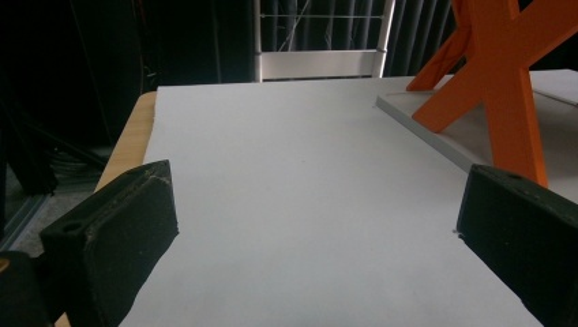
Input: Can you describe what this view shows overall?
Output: A table with a white covering fills most of the view, with two dark gripper fingers at the left and right edges. A crossed structure stands on a flat base at the upper right. Behind the table it is mostly dark, with a pale metal frame near the middle.
Input: camera to the orange rack leg seen at column 500, row 87 distance pls
Output: 20.5 cm
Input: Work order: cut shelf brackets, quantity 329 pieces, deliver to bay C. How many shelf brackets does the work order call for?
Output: 329 pieces
Input: what's the real distance the point at column 424, row 29 to the point at column 506, row 56
Output: 215.2 cm
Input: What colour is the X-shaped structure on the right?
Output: It is orange.
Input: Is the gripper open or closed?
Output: The gripper is open.
Input: Is the point at column 243, row 180 or the point at column 424, row 29 the nearer one?
Output: the point at column 243, row 180
Input: How far is the point at column 308, row 104 from the orange rack leg seen at column 500, row 87?
Output: 20.4 cm
